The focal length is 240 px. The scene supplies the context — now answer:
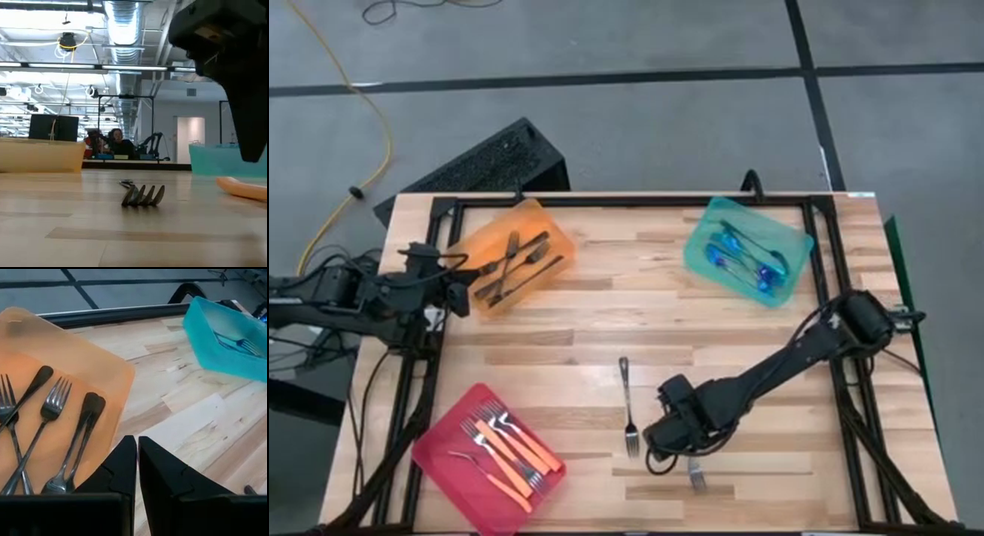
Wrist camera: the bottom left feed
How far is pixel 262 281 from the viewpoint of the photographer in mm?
4441

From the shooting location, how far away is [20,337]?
327mm

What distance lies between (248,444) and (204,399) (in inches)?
4.52

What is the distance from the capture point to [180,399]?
1.478 ft

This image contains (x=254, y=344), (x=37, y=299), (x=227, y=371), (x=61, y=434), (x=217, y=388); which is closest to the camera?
(x=61, y=434)

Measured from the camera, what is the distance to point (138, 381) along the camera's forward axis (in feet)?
1.404

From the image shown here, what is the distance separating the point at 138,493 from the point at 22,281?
76.68 inches

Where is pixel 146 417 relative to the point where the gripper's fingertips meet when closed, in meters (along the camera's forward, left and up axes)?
(0.278, -0.019, -0.004)

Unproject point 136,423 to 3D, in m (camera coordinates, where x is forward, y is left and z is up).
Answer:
(0.371, -0.004, -0.033)

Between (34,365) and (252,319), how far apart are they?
2.038 feet

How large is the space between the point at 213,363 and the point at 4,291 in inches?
64.58

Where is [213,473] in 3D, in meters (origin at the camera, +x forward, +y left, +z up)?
(0.383, -0.124, -0.111)

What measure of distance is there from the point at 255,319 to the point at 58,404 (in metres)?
0.638

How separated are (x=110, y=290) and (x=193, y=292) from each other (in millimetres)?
1741

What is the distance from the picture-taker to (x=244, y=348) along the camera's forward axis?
27.04 inches

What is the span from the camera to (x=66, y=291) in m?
1.907

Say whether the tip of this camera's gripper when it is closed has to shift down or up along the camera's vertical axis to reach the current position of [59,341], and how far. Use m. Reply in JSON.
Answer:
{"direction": "up", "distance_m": 0.104}

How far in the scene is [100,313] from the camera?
0.473 meters

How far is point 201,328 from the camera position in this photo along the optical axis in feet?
1.795

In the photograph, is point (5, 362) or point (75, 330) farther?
point (75, 330)

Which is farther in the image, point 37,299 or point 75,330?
point 37,299

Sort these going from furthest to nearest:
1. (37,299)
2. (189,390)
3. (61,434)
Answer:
(37,299) → (189,390) → (61,434)

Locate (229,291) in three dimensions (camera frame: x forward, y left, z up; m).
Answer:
(3.697, -1.424, 1.665)

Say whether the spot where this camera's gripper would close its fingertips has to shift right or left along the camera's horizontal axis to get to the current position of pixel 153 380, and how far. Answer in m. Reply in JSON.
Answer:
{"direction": "right", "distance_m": 0.034}

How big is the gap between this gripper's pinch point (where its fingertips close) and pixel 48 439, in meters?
0.216

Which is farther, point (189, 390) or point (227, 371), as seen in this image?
point (227, 371)

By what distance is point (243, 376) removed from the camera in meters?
0.600
